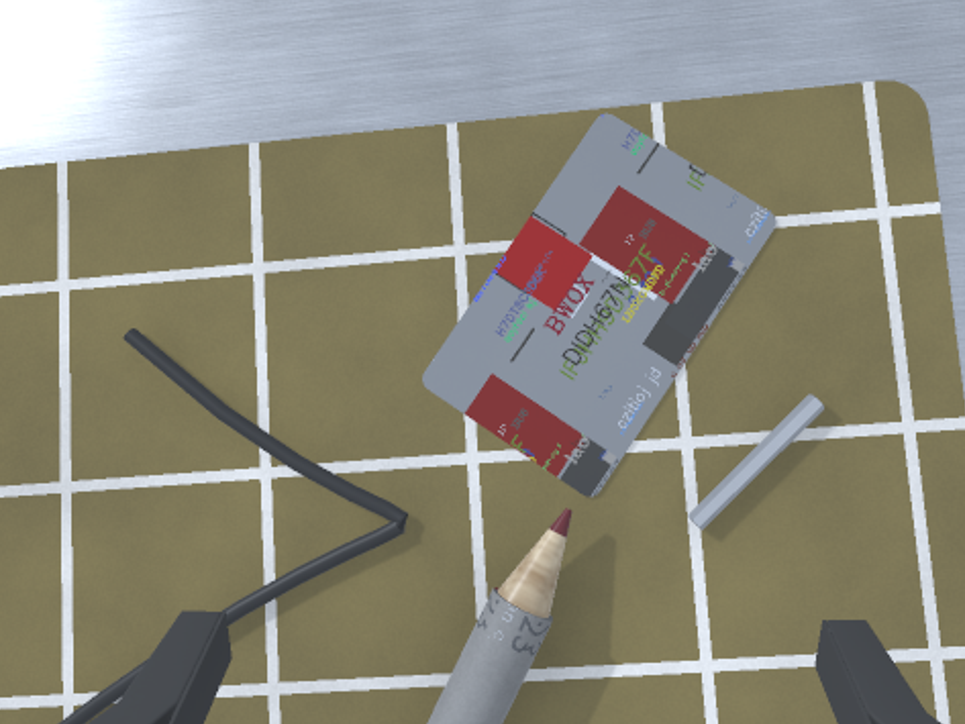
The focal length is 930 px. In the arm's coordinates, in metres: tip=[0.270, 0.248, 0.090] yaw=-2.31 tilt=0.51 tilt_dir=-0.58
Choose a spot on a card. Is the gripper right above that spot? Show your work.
Card: at (598, 302)
Where the gripper would land: (550, 581)
Error right in the picture ≈ 0.010 m
Error up in the picture ≈ 0.069 m
Picture right, in the arm's axes = (cos(yaw), sin(yaw)) = (cos(-2.31), sin(-2.31)) = (-0.674, -0.739)
Picture up, in the arm's axes = (-sin(yaw), cos(yaw)) = (0.739, -0.674)
Move = error right · picture right + error up · picture up = 0.010 · (-0.674, -0.739) + 0.069 · (0.739, -0.674) = (0.044, -0.054) m
Target = tip + move = (0.270, 0.248) + (0.044, -0.054) = (0.314, 0.194) m
Distance to move = √(0.044² + (-0.054)²) = 0.070 m
Lined up (within 0.02 m)? 0.070 ≥ 0.02, so no
